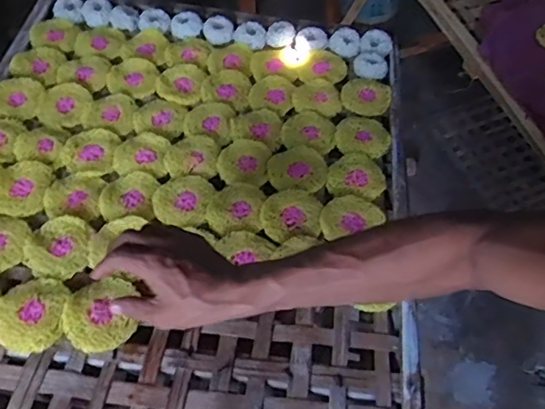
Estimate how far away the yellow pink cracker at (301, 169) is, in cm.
71.6
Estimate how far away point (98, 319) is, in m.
0.564
